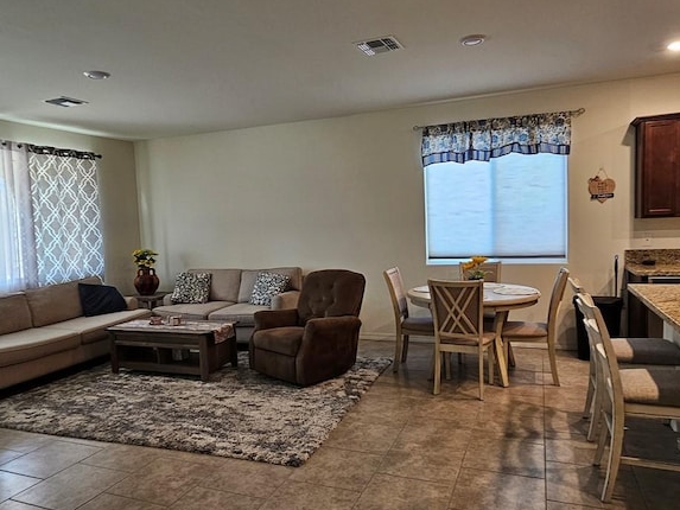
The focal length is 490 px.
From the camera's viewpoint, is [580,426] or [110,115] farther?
[110,115]

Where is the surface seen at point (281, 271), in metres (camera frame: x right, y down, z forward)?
(-0.69, 0.19, 5.84)

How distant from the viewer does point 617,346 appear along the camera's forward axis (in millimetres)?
2853

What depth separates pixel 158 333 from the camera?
4.46 meters

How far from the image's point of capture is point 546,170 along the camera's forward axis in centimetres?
501

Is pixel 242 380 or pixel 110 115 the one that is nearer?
pixel 242 380

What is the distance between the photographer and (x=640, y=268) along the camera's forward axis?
4.49 metres

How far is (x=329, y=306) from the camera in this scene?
4592mm

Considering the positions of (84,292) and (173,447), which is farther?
(84,292)

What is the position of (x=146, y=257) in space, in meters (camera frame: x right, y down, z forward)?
(-2.44, 0.04, 6.20)

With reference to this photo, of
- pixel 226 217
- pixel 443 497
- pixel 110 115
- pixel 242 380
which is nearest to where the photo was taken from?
pixel 443 497

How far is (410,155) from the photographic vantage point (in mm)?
5434

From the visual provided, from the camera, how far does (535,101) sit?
4.93 metres

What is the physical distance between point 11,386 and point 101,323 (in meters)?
1.03

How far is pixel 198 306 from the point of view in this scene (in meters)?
5.68

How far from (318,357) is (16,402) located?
8.10 ft

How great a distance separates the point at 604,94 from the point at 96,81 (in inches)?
177

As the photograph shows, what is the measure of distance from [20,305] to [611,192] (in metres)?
5.83

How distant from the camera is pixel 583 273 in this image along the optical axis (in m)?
4.88

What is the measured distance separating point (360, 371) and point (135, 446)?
1.96 meters

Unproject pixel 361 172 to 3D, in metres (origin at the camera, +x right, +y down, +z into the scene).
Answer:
(0.24, -0.94, 5.65)

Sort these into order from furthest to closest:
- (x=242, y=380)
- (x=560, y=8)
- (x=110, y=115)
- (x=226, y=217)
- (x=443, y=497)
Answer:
(x=226, y=217) > (x=110, y=115) > (x=242, y=380) > (x=560, y=8) > (x=443, y=497)

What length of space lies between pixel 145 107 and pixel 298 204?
2.01m
